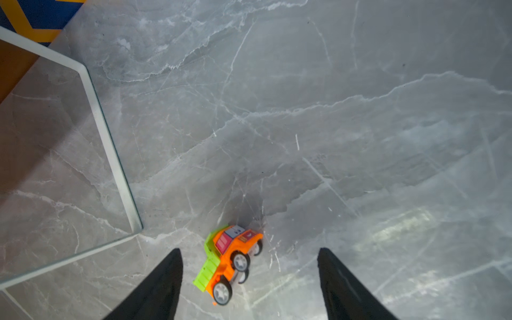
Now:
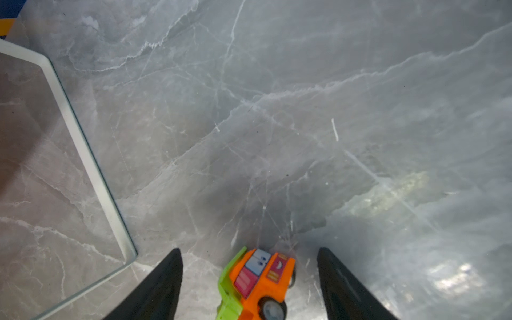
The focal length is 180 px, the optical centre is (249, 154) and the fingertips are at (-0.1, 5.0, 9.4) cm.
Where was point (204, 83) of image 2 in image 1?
[208, 100]
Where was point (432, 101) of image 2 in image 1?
[360, 128]
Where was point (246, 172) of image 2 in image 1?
[232, 168]
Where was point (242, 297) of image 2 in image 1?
[220, 253]
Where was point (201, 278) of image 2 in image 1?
[192, 248]
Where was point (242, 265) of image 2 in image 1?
[223, 231]
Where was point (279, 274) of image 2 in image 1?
[248, 239]
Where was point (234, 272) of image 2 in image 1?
[217, 236]
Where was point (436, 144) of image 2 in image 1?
[361, 157]
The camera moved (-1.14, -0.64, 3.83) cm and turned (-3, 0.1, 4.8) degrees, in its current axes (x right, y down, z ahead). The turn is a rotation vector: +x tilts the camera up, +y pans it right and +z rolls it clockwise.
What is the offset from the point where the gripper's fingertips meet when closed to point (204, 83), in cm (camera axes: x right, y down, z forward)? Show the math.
In image 1: (208, 100)
Lens distortion: small
With the camera's turn undone = (208, 100) rotated by (3, -0.1, -4.8) degrees = (202, 93)
Disparity in y = 93 - 83 = 10 px
Pixels from centre = 93 - 154 = -61 px
Depth = (focal length · move down - pixels from centre · move ahead) / disparity = (180 · (-0.64) - (-61) · 3.83) / 10 = (-115.2 - (-233.63)) / 10 = 118.43 / 10 = 11.8 cm
Right of the camera ≈ -3.0 cm
Down from the camera ≈ -4.4 cm
Offset = (right, down, depth) - fingertips = (-3.0, -4.4, 11.8) - (-0.1, 5.0, 9.4) = (-2.9, -9.4, 2.4) cm
Between the fingers? no
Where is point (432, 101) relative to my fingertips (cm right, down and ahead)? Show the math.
In image 1: (360, 128)
Lens distortion: small
With the camera's turn undone = (360, 128) rotated by (3, -0.1, -4.8) degrees = (358, 109)
Disparity in x = 358 - 432 = -74 px
Pixels from centre = 358 - 249 = 109 px
Depth = (focal length · move right - pixels from centre · move ahead) / disparity = (180 · (-1.14) - 109 · 3.83) / (-74) = (-205.2 - 417.47) / (-74) = -622.67 / (-74) = 8.4 cm
Right of the camera ≈ 8.6 cm
Down from the camera ≈ -2.3 cm
Offset = (right, down, depth) - fingertips = (8.6, -2.3, 8.4) - (-0.1, 5.0, 9.4) = (8.7, -7.3, -1.0) cm
Between the fingers? no
